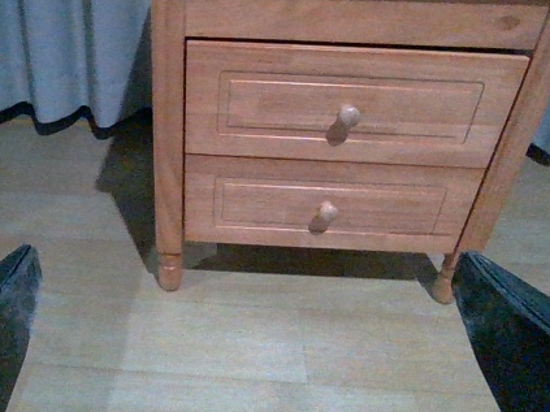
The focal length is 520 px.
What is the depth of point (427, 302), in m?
0.755
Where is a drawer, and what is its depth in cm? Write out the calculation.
Pixel: (434, 107)
Opposite edges: (186, 95), (507, 111)
Size in the image = sqrt((507 - 186)**2 + (111 - 95)**2) = 321 px
Physical size ~ 35.2 cm
Distance = focal length * physical size / size in the image = 520 * 35.2 / 321 = 57.0 cm
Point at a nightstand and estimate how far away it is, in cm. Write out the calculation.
Pixel: (356, 64)
Opposite edges: (154, 95), (541, 113)
Size in the image = sqrt((541 - 154)**2 + (113 - 95)**2) = 387 px
Physical size ~ 42.0 cm
Distance = focal length * physical size / size in the image = 520 * 42.0 / 387 = 56.4 cm
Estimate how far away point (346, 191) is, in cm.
62.8
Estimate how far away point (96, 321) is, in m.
0.708
